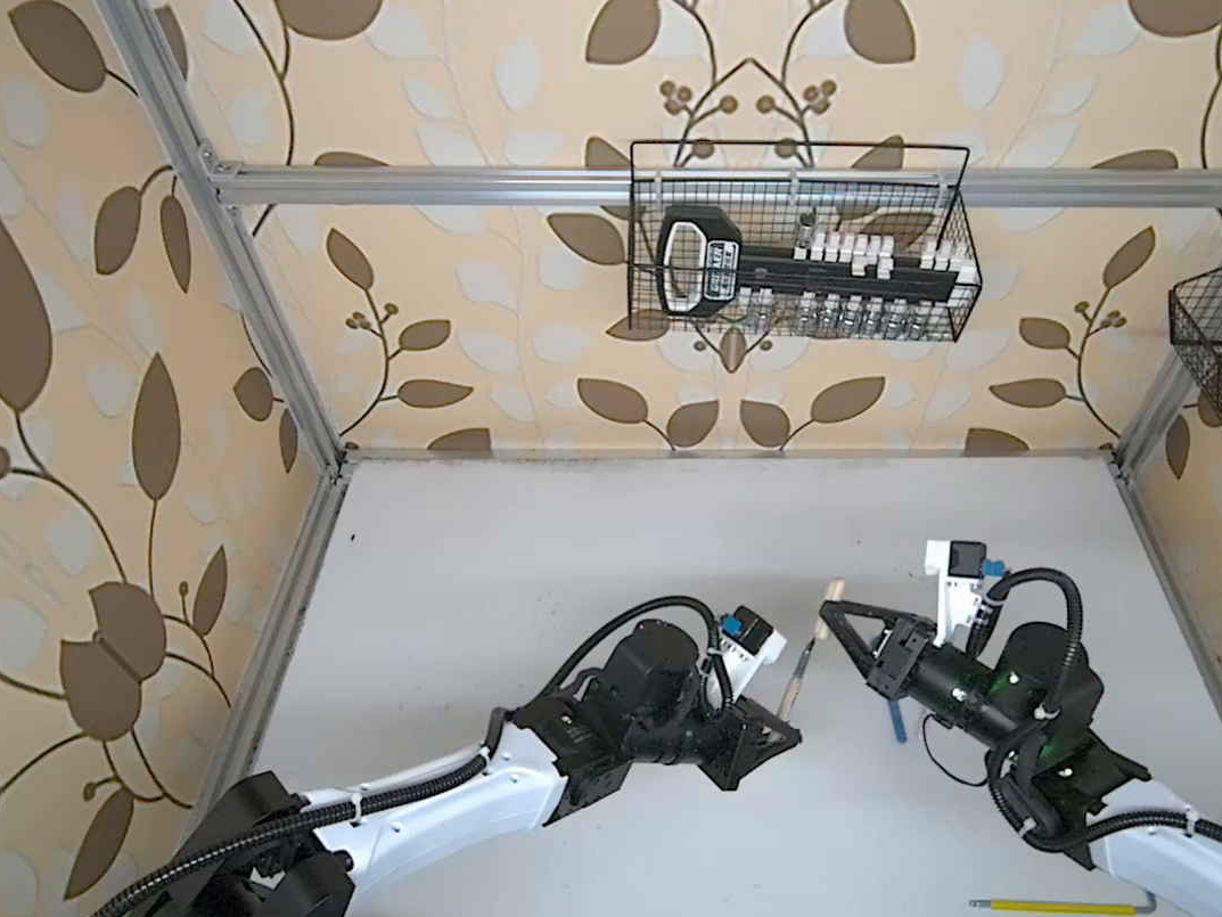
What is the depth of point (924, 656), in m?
0.694
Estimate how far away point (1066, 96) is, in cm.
86.9
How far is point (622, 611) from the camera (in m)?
0.781
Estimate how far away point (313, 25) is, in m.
0.832
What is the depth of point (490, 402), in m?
1.187
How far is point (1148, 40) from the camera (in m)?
0.833
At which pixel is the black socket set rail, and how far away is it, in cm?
(835, 281), 83.5 cm
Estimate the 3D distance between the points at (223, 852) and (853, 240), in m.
0.722
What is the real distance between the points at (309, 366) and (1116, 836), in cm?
108.7
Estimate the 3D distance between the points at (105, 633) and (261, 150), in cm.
54.1
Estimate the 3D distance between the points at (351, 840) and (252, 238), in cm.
82.0
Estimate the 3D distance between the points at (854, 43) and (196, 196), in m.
0.725
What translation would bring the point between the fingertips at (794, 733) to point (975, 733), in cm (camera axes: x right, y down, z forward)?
12.9, -2.7, -11.7
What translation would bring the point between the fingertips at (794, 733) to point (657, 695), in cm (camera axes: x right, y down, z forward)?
-12.5, -6.1, -13.8
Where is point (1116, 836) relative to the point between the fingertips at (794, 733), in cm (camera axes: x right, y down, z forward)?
18.8, 2.0, -22.0
